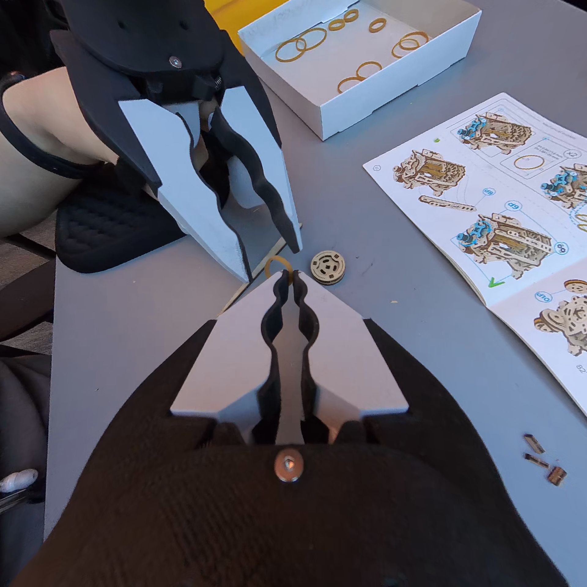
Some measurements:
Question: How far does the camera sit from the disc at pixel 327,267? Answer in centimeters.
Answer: 19.2 centimeters.

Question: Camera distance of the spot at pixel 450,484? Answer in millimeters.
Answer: 47 millimeters.

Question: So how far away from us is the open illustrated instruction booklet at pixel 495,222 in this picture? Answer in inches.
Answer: 6.9 inches.

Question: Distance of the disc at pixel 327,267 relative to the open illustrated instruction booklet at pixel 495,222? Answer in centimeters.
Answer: 12.3 centimeters.

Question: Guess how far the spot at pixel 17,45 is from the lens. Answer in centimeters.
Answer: 59.8 centimeters.

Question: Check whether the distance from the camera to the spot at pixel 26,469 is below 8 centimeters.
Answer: Nope.

